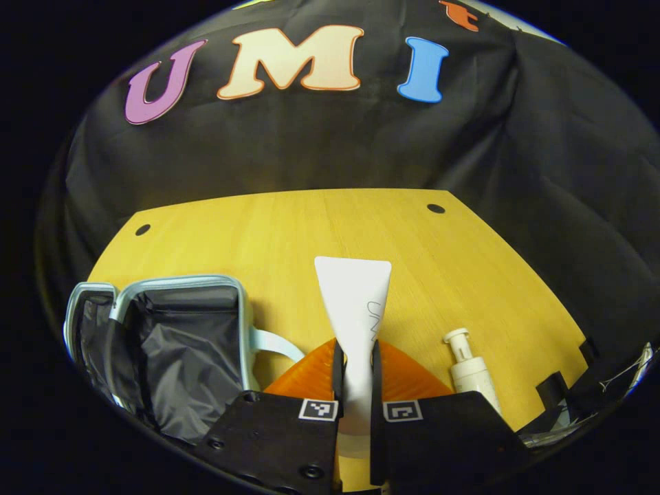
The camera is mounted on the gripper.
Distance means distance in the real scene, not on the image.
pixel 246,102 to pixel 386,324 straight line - 25.1 inches
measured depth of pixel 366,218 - 20.6 inches
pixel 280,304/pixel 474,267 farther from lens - pixel 474,267
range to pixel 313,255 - 16.2 inches
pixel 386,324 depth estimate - 11.3 inches
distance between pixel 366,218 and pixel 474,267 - 11.1 inches
